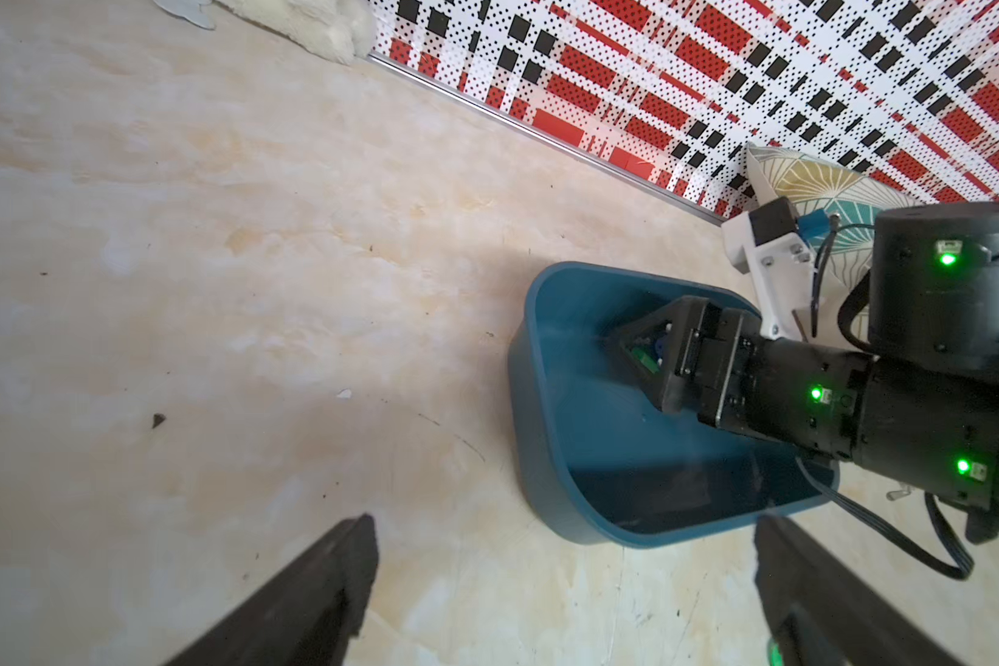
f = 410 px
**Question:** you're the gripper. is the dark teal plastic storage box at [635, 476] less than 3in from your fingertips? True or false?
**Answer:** False.

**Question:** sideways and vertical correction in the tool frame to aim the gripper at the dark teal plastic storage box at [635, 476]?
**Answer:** Right 2.0in / down 5.6in.

